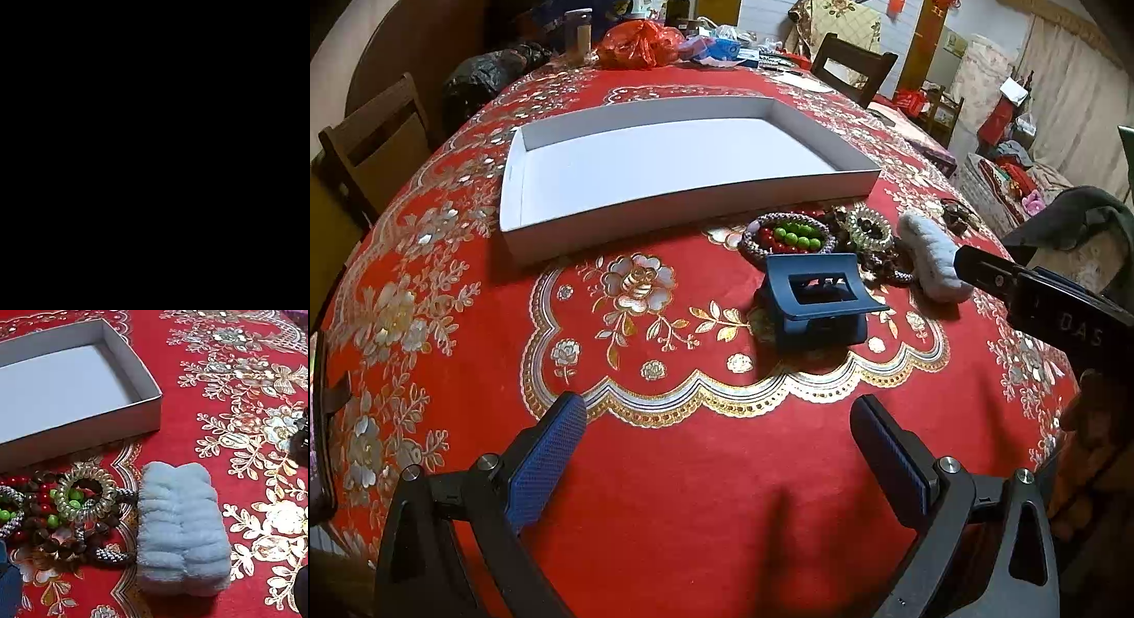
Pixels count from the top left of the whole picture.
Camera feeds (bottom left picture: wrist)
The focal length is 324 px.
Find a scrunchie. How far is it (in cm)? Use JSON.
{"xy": [185, 528], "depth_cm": 16.9}
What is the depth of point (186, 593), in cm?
16.5
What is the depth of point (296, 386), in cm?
32.9
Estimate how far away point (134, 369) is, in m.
0.309
